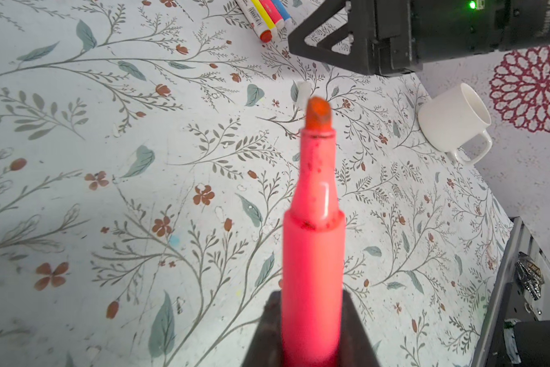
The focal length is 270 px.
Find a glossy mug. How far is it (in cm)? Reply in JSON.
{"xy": [455, 116], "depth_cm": 45.6}
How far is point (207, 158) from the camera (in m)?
0.234
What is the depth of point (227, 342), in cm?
18.3
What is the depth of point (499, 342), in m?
0.339
